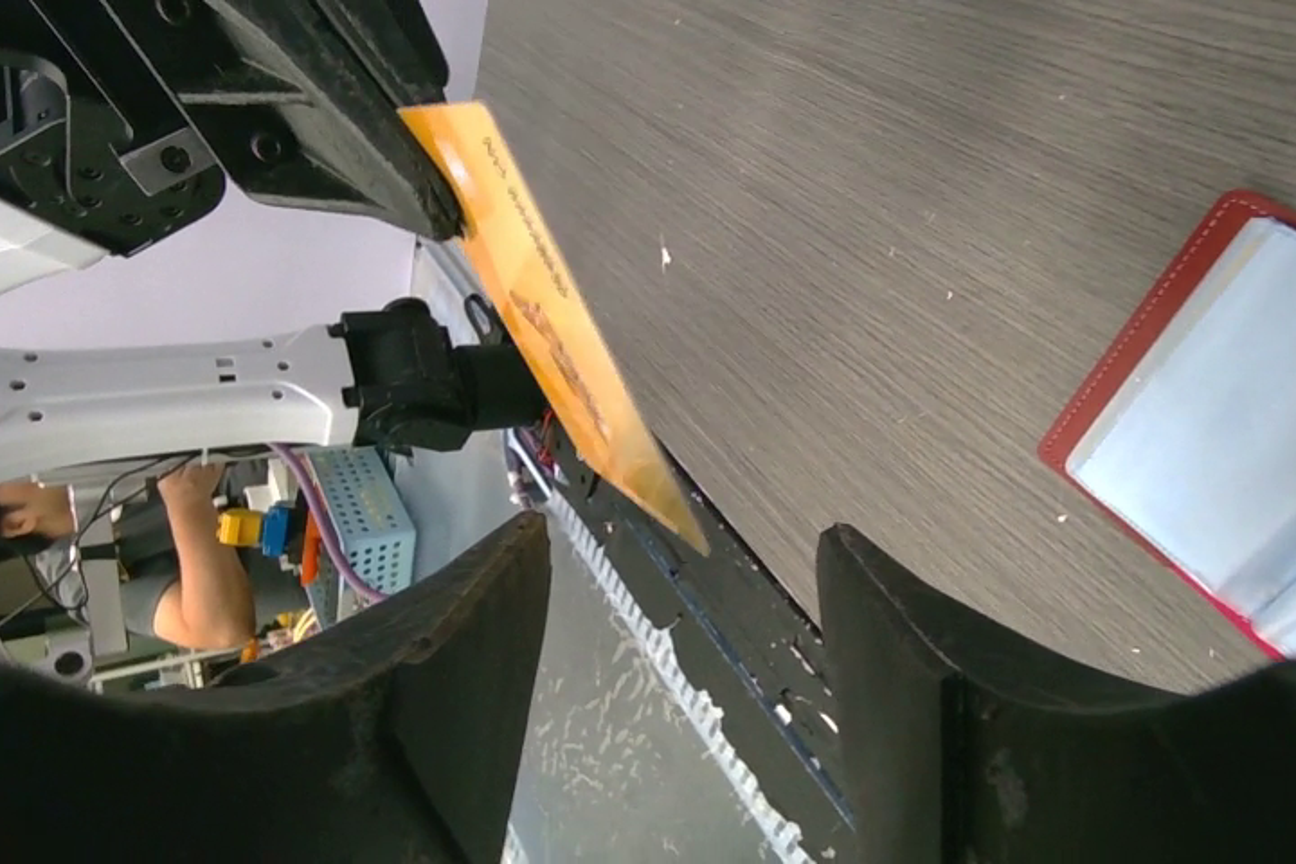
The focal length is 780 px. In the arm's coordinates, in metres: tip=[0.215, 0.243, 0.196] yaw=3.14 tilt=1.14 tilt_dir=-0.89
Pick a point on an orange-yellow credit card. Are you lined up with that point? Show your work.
Orange-yellow credit card: pixel (506, 238)
Going straight down, the gripper lands at: (1112, 458)
Error right in the picture ≈ -0.002 m
Error up in the picture ≈ 0.051 m
Picture right, in the arm's axes = (cos(yaw), sin(yaw)) = (cos(3.14), sin(3.14)) = (-1.000, 0.002)
Picture up, in the arm's axes = (-sin(yaw), cos(yaw)) = (-0.002, -1.000)
Move = error right × picture right + error up × picture up = -0.002 × (-1.000, 0.002) + 0.051 × (-0.002, -1.000) = (0.002, -0.051) m
New position = tip + move = (0.215, 0.243) + (0.002, -0.051) = (0.217, 0.192) m
Distance to move = √(0.002² + (-0.051)²) = 0.051 m
Lined up (within 0.02 m)? 0.051 ≥ 0.02, so no
